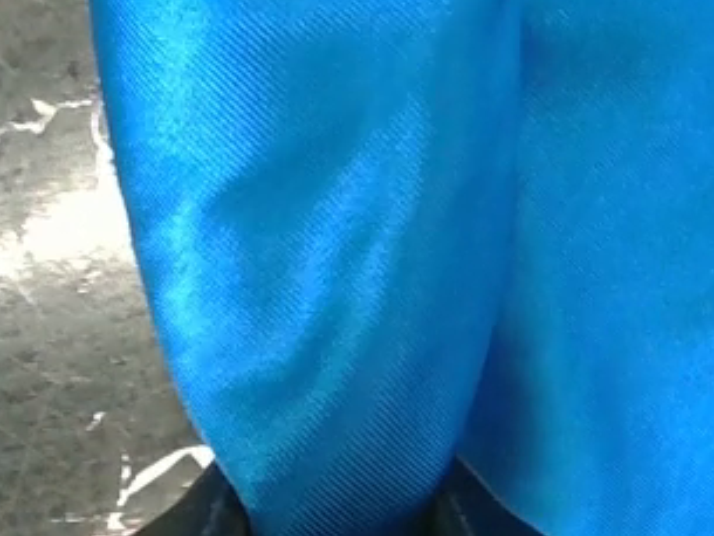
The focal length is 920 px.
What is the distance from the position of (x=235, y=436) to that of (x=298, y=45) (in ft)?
0.157

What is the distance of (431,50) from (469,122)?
0.011 metres

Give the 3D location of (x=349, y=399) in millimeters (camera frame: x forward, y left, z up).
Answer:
(114, 1, -16)

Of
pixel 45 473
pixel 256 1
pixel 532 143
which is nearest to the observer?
pixel 256 1

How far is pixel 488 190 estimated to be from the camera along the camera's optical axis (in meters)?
0.125

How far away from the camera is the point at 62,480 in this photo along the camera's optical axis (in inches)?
5.98

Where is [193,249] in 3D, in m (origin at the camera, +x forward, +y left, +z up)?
(0.112, 0.020, 0.002)

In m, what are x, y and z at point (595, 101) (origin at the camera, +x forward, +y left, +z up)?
(0.130, -0.033, 0.023)

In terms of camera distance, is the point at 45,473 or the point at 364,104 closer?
the point at 364,104

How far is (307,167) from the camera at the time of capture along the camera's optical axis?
111 mm

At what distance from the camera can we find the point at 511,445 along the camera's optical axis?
142 millimetres

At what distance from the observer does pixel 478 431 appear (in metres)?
0.141

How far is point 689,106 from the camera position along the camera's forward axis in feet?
0.428

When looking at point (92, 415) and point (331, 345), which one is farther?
point (92, 415)

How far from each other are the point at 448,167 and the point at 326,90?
1.8 centimetres

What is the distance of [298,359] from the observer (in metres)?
0.113

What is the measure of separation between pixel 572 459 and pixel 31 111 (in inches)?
3.82

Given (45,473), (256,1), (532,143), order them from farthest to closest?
(45,473)
(532,143)
(256,1)

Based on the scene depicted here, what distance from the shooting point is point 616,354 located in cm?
14.0

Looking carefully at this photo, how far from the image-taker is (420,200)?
114 millimetres

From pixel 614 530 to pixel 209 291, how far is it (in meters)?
0.080

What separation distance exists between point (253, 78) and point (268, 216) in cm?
1.6

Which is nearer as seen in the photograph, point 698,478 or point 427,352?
point 427,352
